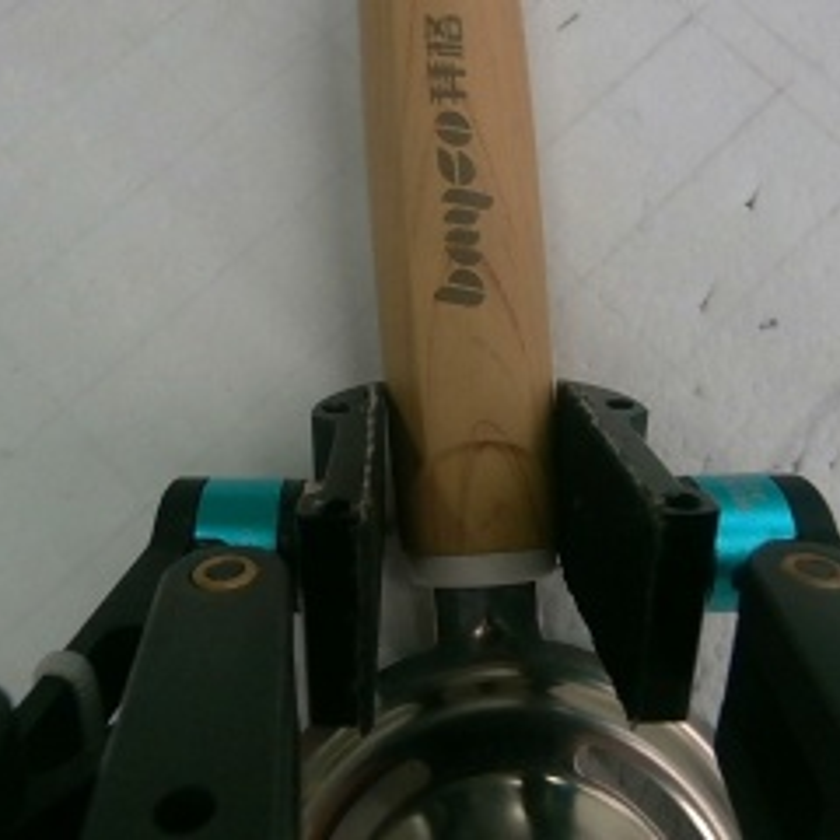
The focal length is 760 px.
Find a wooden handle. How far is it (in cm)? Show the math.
Location: (449, 134)
Edge pixels: (378, 296), (545, 283)
Apparent span = √((545 − 378)² + (296 − 283)²) = 168 px
Physical span ≈ 2.0 cm
Distance = focal length × physical span ÷ apparent span = 760 × 2.0 ÷ 168 = 9.0 cm
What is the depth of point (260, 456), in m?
0.112
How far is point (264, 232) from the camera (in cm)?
11.9
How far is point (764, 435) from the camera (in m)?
0.114
